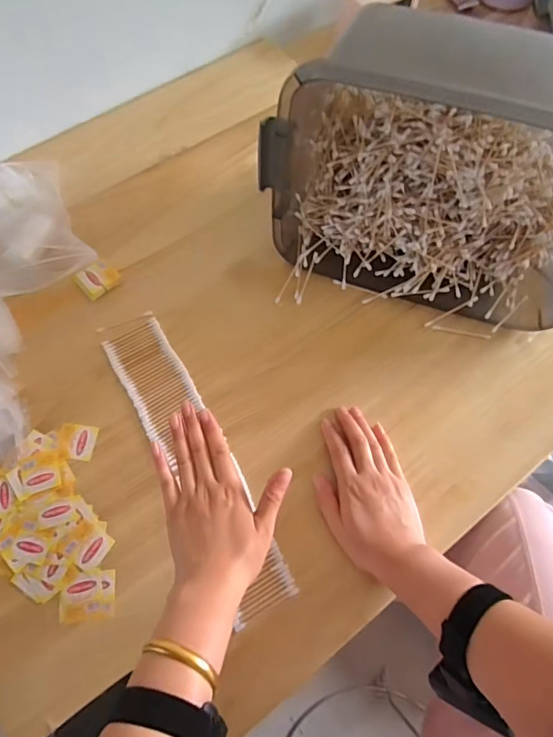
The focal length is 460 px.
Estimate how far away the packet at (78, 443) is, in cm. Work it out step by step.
Edge pixels: (58, 433), (98, 433)
True size ≈ 4.5 cm
Size in pixels = 98 - 58 = 40 px
Distance from the camera = focal length × true size / size in pixels = 460 × 4.5 / 40 = 51.8 cm
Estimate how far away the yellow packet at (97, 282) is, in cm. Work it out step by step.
Edge pixels: (82, 292), (115, 268)
True size ≈ 5.1 cm
Size in pixels = √((115 - 82)² + (292 - 268)²) = 41 px
Distance from the camera = focal length × true size / size in pixels = 460 × 5.1 / 41 = 57.2 cm
